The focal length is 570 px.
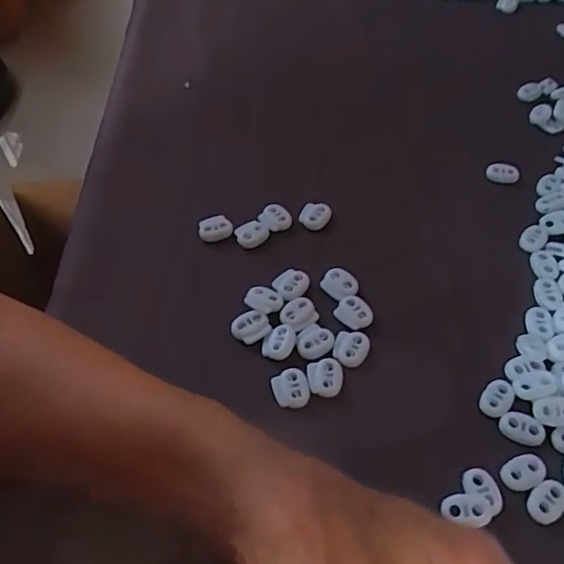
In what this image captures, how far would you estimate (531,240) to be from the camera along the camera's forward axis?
14.71 inches

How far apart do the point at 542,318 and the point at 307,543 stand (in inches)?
8.79

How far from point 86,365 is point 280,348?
0.11m

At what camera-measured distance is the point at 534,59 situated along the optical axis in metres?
0.55

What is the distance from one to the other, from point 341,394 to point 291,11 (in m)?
0.46

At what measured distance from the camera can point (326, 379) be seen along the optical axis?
309 mm

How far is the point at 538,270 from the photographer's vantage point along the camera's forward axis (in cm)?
35.9

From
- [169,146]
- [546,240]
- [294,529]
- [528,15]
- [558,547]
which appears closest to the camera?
[294,529]

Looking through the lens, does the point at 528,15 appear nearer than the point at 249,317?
No

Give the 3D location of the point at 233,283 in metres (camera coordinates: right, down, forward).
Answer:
(-0.032, 0.001, 0.376)

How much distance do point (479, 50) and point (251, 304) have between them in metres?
0.40

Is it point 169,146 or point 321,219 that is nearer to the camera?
point 321,219

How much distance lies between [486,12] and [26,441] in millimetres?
574

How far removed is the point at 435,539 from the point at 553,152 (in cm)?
34.5

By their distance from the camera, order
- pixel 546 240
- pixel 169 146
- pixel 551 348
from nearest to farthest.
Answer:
pixel 551 348 < pixel 546 240 < pixel 169 146

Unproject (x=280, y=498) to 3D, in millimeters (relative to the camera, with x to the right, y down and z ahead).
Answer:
(0, 72, 188)

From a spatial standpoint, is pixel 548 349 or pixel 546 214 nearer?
pixel 548 349

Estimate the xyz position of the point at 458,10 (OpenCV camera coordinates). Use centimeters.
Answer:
(18.1, -27.9, 58.3)

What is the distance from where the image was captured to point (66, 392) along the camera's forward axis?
0.25 metres

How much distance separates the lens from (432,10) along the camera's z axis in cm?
59.0

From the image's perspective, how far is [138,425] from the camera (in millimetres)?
230

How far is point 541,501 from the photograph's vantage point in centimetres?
27.2

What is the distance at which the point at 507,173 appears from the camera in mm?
413
